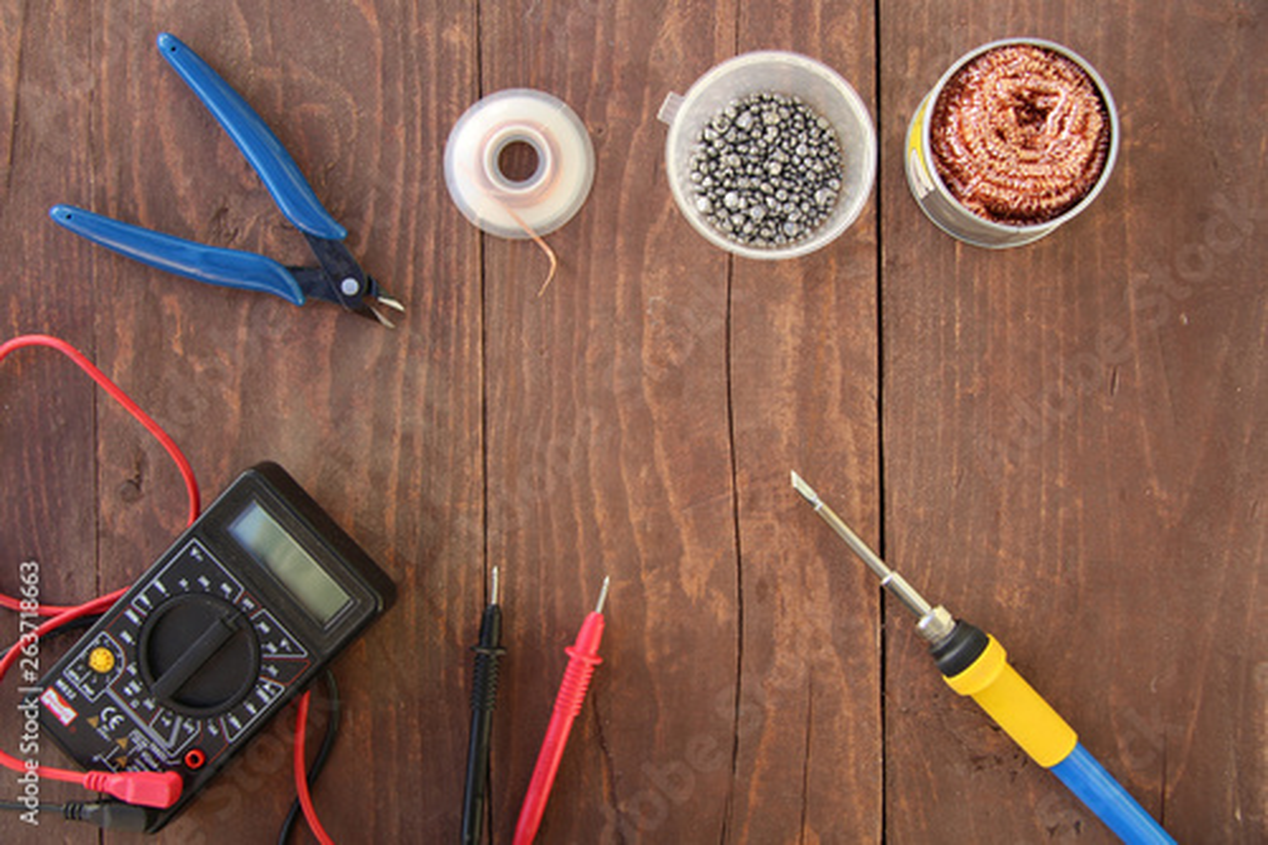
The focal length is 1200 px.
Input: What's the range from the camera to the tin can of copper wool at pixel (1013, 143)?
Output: 403mm
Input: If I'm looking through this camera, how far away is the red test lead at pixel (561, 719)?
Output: 430mm
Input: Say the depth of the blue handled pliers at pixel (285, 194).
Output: 431mm
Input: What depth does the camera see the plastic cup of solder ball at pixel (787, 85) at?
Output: 444mm
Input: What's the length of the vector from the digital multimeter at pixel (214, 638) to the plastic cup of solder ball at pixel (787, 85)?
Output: 285mm
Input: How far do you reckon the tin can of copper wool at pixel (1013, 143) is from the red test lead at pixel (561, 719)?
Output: 253mm
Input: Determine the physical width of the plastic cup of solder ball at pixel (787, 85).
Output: 76mm
